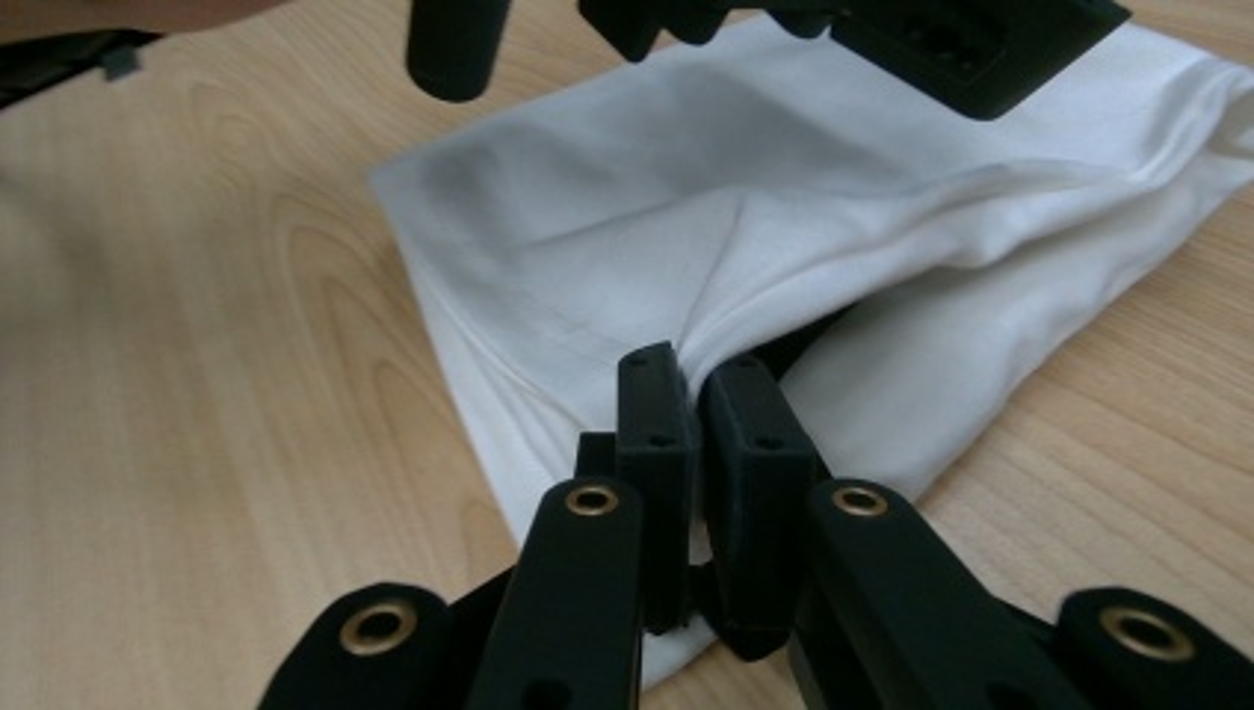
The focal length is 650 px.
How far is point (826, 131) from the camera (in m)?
0.172
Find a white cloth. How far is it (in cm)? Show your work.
Pixel: (737, 187)
Endpoints: (422, 302), (1198, 219)
Size in the image = √((1198 - 422)² + (302 - 219)²) = 780 px
Real size ≈ 19.1 cm
Distance from the camera = focal length × real size / size in the image = 650 × 19.1 / 780 = 15.9 cm
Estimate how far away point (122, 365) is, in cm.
21.2
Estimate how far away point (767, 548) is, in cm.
7.6
